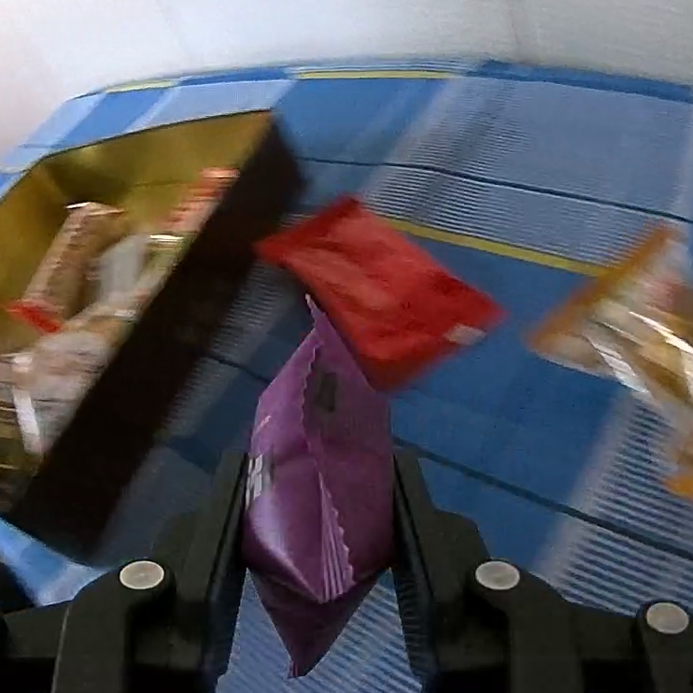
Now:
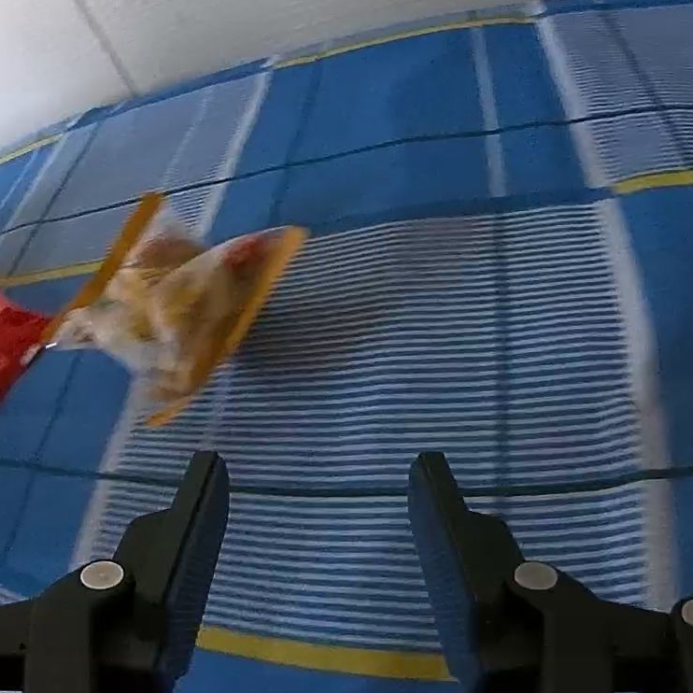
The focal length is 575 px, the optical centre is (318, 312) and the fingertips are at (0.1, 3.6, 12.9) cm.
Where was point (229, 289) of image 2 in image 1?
out of view
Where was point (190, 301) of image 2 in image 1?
out of view
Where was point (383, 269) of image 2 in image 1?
out of view
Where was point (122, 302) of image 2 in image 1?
[634, 336]
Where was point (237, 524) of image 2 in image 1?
out of view
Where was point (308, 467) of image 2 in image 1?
out of view
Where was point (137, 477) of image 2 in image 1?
[625, 530]
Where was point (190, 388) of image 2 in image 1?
out of view
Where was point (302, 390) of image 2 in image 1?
out of view
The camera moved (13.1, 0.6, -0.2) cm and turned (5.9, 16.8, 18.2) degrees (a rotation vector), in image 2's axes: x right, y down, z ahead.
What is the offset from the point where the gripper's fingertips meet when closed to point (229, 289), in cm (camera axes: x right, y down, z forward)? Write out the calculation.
In image 1: out of view, so can't triangulate
Depth ≈ 18.5 cm
Right of the camera = (x - centre x) · depth / focal length = (229 - 318) · 18.5 / 575 = -2.9 cm
Down from the camera = (y - centre y) · depth / focal length = (289 - 312) · 18.5 / 575 = -0.7 cm
Offset = (right, down, depth) - fingertips = (-2.9, -0.7, 18.5) - (0.1, 3.6, 12.9) = (-3.0, -4.3, 5.6) cm
If I closed now, would that point be between the fingertips? no
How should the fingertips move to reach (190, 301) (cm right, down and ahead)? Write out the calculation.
In image 1: out of view, so can't triangulate
Depth ≈ 18.2 cm
Right of the camera = (x - centre x) · depth / focal length = (190 - 318) · 18.2 / 575 = -4.1 cm
Down from the camera = (y - centre y) · depth / focal length = (301 - 312) · 18.2 / 575 = -0.3 cm
Offset = (right, down, depth) - fingertips = (-4.1, -0.3, 18.2) - (0.1, 3.6, 12.9) = (-4.2, -3.9, 5.3) cm
If I closed now, would that point be between the fingertips? no
